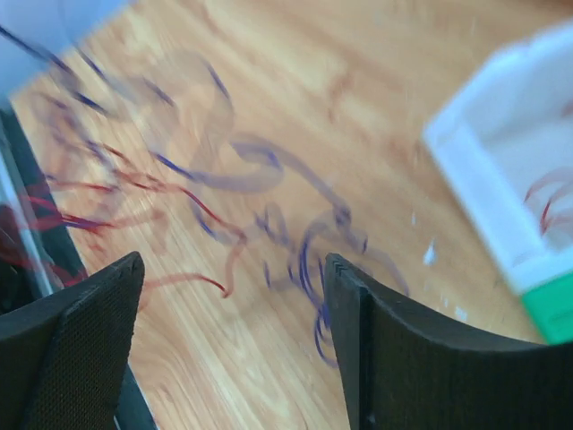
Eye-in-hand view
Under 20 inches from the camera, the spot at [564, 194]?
yes
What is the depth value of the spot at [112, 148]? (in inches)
Somewhere near 15.1 inches.
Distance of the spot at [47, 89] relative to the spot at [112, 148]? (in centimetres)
About 16.4 centimetres apart.
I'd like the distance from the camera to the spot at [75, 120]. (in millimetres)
Roughly 416 millimetres from the viewpoint.
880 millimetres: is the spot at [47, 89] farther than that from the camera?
no
